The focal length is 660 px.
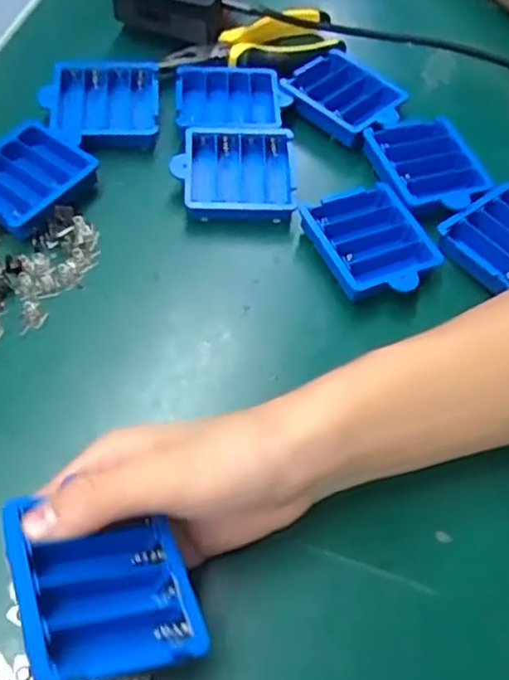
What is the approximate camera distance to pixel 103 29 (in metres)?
0.50

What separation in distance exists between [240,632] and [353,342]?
16.8 cm

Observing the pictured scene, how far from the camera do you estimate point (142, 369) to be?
14.53 inches

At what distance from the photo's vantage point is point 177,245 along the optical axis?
0.42 m

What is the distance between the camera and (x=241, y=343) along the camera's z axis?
38.4 centimetres

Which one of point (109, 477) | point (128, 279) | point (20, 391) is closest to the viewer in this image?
point (109, 477)

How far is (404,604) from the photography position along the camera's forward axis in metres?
0.32

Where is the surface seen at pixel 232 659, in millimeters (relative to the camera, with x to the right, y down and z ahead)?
(-10, 145, 297)

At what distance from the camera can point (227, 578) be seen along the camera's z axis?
311 mm

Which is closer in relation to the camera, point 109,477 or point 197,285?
point 109,477

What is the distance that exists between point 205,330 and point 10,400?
11.5 centimetres

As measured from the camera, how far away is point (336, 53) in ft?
1.59

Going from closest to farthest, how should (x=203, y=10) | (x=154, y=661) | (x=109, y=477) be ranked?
(x=154, y=661)
(x=109, y=477)
(x=203, y=10)

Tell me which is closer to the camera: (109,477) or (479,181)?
(109,477)

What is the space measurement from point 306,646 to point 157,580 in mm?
94

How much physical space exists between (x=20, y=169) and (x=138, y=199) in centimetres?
7.7

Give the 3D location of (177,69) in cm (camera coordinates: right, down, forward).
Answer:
(-5.4, -18.9, 46.6)

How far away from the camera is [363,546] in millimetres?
325

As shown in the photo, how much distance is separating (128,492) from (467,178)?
1.014 feet

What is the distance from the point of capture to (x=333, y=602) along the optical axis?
314mm

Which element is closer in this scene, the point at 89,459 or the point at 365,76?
the point at 89,459

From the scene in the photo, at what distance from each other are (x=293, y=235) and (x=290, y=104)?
0.10 m

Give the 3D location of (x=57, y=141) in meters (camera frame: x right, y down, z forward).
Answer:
(-0.128, -0.128, 0.427)
